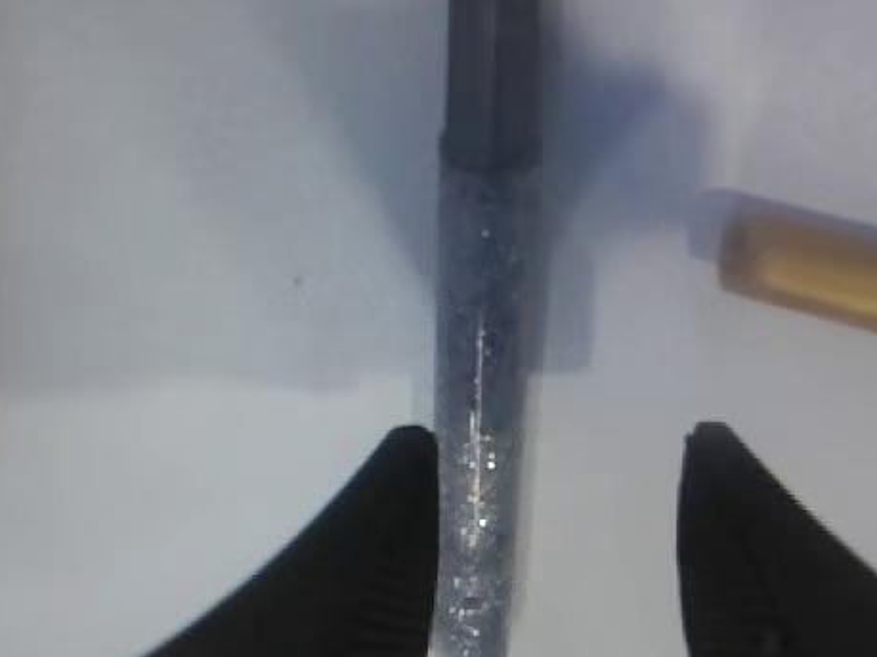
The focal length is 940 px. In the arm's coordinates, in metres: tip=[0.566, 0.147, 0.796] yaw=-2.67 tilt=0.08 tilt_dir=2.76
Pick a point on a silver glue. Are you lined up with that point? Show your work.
Silver glue: at (482, 392)
Where the gripper would land: (548, 364)
Offset right in the picture ≈ -0.010 m
Offset up in the picture ≈ 0.001 m
Picture right, in the arm's axes = (cos(yaw), sin(yaw)) = (cos(-2.67), sin(-2.67)) = (-0.891, -0.454)
Picture up, in the arm's axes = (-sin(yaw), cos(yaw)) = (0.454, -0.891)
Move = offset right × picture right + offset up × picture up = -0.010 × (-0.891, -0.454) + 0.001 × (0.454, -0.891) = (0.009, 0.004) m
Goal = tip + move = (0.566, 0.147) + (0.009, 0.004) = (0.575, 0.151) m
Length of the move = √(0.009² + 0.004²) = 0.010 m
Lined up (within 0.02 m)? 0.010 < 0.02, so yes
